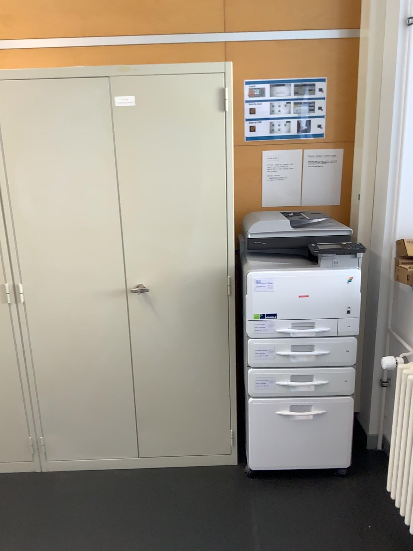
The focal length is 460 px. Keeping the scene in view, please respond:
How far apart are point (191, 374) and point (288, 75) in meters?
1.58

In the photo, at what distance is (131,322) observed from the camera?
2.12 metres

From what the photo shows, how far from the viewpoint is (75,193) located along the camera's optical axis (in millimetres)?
1978

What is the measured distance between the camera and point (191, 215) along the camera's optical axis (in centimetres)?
201

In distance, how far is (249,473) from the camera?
2250mm

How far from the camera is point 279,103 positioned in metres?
2.37

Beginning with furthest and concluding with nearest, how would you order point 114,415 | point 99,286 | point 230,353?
point 230,353
point 114,415
point 99,286

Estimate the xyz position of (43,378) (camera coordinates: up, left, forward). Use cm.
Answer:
(-53, 78, 221)

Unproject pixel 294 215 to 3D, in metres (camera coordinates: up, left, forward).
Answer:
(0.27, -0.44, 2.26)

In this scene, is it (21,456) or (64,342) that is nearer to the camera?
(64,342)

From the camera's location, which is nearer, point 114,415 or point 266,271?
point 266,271

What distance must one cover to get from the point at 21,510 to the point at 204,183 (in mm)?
1683

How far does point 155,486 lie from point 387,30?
2.32 metres

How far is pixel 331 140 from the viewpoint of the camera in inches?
95.3

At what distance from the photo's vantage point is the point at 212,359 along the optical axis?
2.17 meters

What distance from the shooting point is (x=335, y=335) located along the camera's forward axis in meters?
2.03

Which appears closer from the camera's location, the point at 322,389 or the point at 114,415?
the point at 322,389

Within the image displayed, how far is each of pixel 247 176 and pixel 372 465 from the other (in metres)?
1.62

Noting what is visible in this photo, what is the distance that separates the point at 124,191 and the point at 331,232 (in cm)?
93

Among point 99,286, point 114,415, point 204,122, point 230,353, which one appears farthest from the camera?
point 230,353

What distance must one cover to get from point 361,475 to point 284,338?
856 millimetres

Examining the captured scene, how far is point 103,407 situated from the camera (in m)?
2.25

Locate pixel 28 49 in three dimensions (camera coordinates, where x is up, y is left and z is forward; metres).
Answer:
(1.10, 0.89, 2.30)
